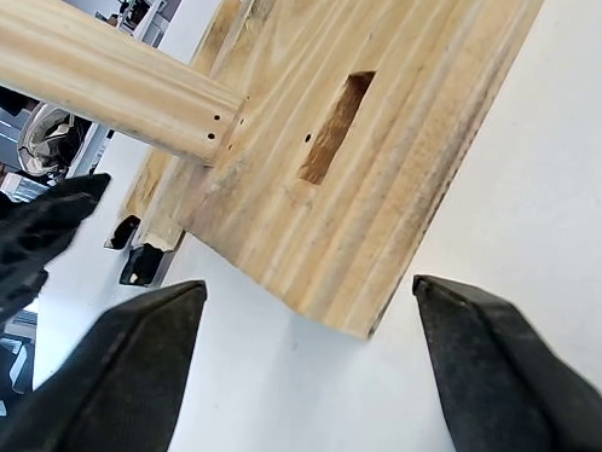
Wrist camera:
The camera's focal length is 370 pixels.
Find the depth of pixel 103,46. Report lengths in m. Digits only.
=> 0.177
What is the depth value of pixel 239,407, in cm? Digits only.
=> 14.6
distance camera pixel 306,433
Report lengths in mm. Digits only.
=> 115
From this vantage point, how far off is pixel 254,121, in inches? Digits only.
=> 7.4
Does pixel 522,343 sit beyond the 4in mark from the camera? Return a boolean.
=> False
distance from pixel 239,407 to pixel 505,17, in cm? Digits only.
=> 16.5
